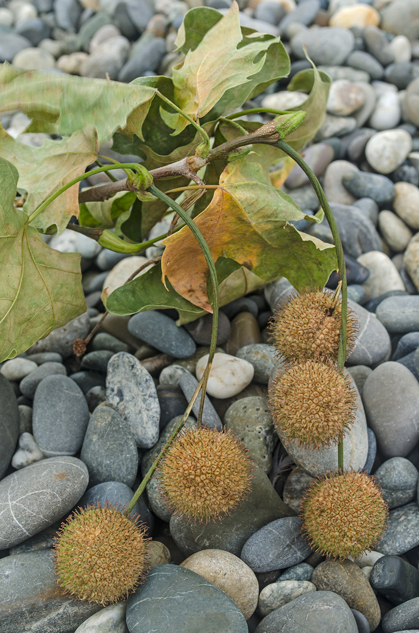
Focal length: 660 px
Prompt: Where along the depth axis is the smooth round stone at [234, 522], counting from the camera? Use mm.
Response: 232 mm

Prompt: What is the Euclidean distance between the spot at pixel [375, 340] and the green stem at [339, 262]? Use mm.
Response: 69 mm

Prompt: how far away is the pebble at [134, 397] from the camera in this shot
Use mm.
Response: 260 mm

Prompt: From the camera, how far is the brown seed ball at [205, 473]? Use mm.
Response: 204 mm

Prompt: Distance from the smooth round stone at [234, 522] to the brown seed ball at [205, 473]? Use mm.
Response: 38 mm

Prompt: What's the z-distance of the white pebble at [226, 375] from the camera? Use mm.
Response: 265 mm

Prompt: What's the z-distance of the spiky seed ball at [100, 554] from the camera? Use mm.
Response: 196 mm

